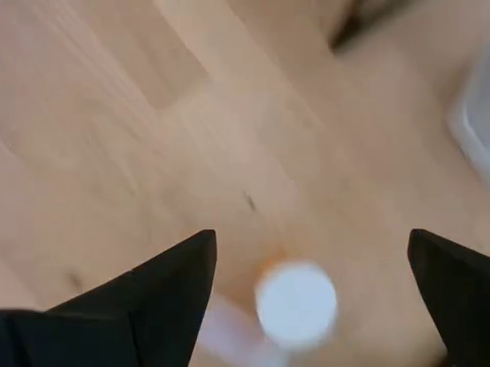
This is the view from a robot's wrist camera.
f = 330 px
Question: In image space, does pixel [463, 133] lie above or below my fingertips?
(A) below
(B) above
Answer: (B)

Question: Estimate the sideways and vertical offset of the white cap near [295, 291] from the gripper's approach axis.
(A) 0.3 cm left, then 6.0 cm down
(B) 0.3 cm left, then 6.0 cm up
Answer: (A)

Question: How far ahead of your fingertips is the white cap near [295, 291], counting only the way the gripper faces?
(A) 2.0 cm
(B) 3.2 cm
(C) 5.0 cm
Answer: (C)

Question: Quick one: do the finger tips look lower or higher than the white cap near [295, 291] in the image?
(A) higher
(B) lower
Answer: (A)

